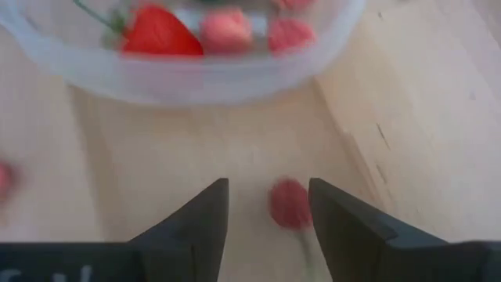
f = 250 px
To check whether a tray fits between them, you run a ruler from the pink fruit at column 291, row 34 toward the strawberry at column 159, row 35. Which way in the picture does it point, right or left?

Left

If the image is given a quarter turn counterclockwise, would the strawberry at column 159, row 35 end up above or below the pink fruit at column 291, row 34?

Below

